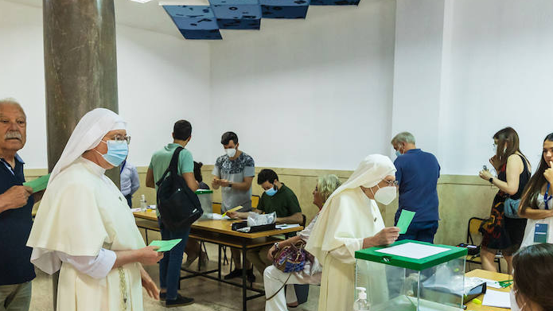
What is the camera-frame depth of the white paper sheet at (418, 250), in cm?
220.3
